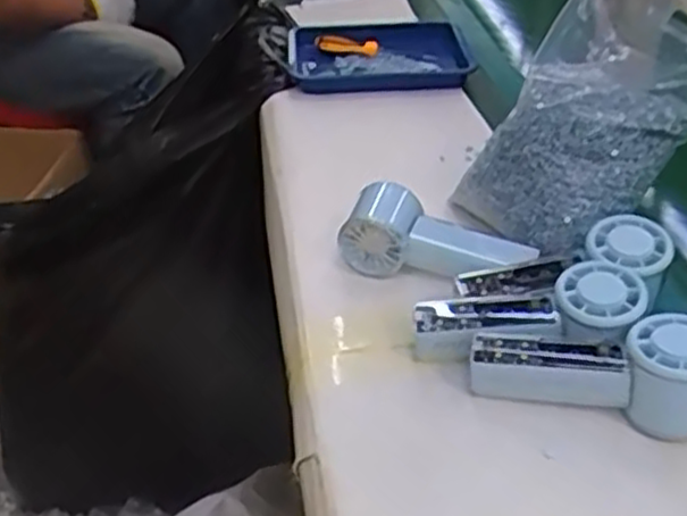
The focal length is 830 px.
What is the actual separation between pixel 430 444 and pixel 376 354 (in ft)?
0.277

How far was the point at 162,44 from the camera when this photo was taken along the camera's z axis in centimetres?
138.1

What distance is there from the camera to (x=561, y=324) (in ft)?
1.751

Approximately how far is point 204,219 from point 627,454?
66.6cm

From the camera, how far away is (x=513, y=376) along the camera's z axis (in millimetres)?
531

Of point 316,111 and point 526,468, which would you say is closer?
point 526,468

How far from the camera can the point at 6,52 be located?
133.7 centimetres

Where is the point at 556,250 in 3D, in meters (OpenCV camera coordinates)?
(0.157, -0.005, 0.614)

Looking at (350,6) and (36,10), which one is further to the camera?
(36,10)

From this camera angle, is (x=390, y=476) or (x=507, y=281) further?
(x=507, y=281)

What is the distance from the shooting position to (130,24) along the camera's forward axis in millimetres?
1380

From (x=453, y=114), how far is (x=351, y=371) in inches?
14.79

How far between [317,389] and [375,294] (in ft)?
0.366

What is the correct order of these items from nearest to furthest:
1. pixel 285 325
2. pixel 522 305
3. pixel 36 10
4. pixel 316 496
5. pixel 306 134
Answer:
1. pixel 316 496
2. pixel 522 305
3. pixel 285 325
4. pixel 306 134
5. pixel 36 10

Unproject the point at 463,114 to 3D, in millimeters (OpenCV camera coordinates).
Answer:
(122, -146, 847)

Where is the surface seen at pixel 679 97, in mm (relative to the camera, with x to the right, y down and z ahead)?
(233, -111, 581)

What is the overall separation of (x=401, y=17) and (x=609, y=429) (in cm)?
66.3

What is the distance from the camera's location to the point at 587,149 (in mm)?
596

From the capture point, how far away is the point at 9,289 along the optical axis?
1142mm

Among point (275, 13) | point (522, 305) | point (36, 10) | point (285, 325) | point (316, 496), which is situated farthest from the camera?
point (36, 10)

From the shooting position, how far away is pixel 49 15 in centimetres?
132.1

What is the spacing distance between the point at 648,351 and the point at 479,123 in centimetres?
38.7

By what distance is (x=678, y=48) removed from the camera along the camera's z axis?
0.573 meters
